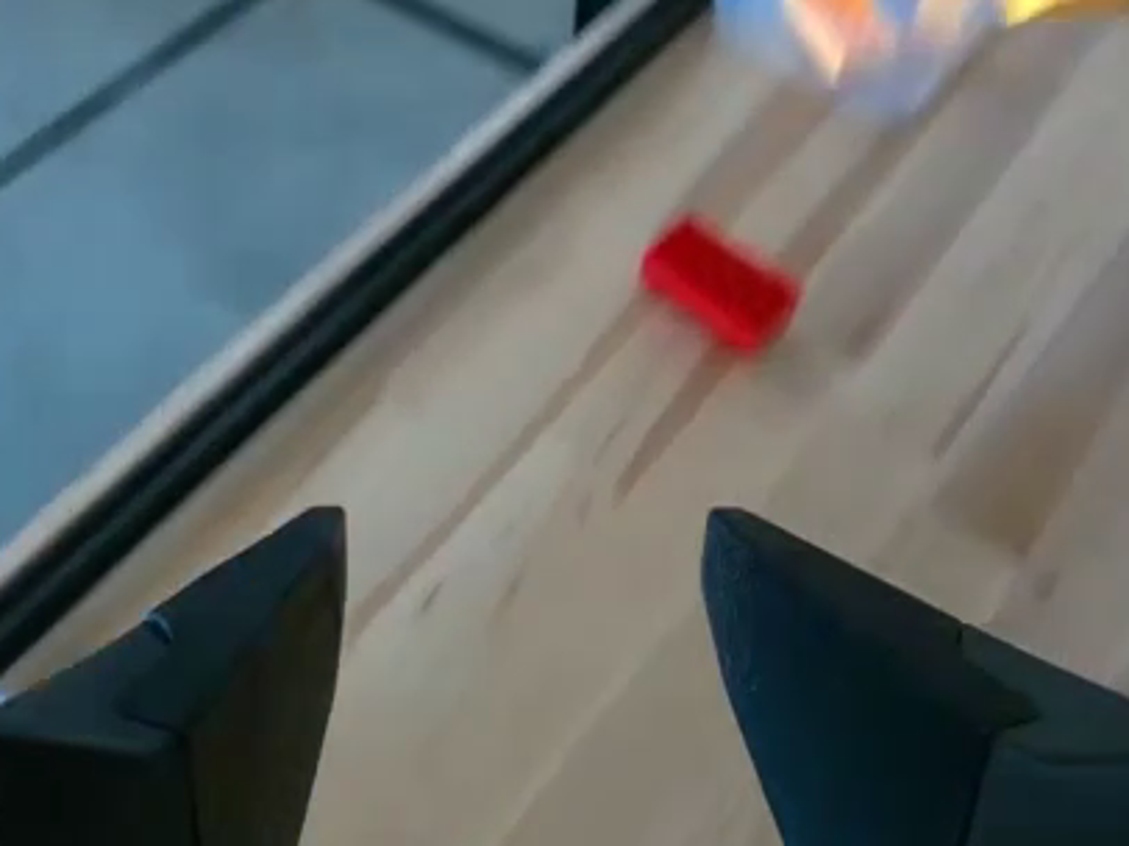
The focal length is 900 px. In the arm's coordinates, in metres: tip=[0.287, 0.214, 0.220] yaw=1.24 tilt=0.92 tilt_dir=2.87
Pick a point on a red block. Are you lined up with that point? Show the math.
Red block: pixel (718, 282)
Spot straight below the gripper: (549, 816)
Error right in the picture ≈ 0.085 m
Error up in the picture ≈ 0.207 m
Picture right, in the arm's axes = (cos(yaw), sin(yaw)) = (cos(1.24), sin(1.24)) = (0.325, 0.946)
Picture up, in the arm's axes = (-sin(yaw), cos(yaw)) = (-0.946, 0.325)
Move = error right * picture right + error up * picture up = 0.085 * (0.325, 0.946) + 0.207 * (-0.946, 0.325) = (-0.168, 0.148) m
Goal = tip + move = (0.287, 0.214) + (-0.168, 0.148) = (0.119, 0.362) m
Distance to move = sqrt((-0.168)^2 + 0.148^2) = 0.224 m
Lined up (within 0.02 m)? 0.224 >= 0.02, so no
